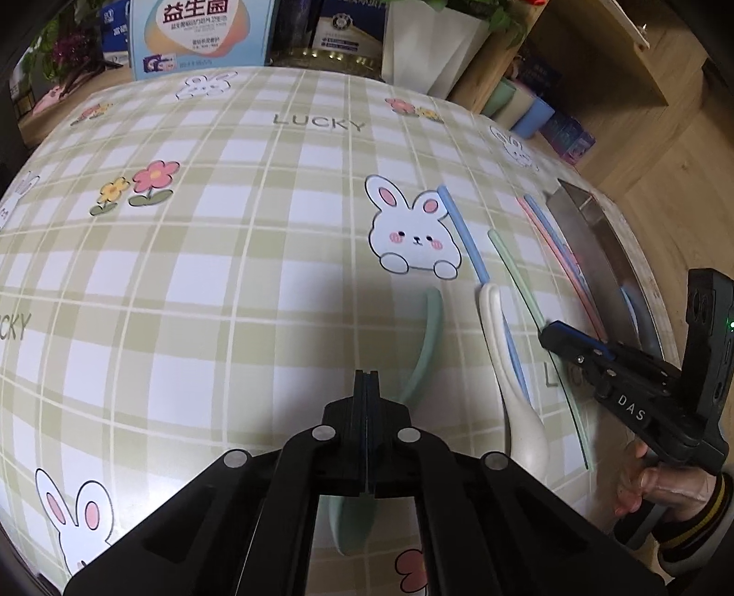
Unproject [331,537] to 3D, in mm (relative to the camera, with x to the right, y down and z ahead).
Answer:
(-17, 114, 98)

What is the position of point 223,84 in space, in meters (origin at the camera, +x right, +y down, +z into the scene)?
(-0.180, -0.271, 0.246)

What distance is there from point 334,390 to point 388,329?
0.151ft

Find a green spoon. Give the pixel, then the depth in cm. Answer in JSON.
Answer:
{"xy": [433, 340], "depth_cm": 16.2}

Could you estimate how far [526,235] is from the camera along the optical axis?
24.6cm

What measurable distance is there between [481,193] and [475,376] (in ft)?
0.61

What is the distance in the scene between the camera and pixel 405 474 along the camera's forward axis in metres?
0.06

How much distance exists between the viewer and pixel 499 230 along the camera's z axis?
0.768 ft

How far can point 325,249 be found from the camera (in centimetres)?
17.0

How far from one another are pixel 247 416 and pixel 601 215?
0.45 meters

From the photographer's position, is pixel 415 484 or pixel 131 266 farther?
pixel 131 266

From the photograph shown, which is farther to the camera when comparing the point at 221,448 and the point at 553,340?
the point at 553,340

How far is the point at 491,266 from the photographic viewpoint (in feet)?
0.68

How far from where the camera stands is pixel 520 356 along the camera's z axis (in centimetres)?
17.6

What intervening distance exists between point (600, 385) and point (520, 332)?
0.08 meters

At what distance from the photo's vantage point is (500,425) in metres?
0.15

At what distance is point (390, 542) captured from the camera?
10.2cm
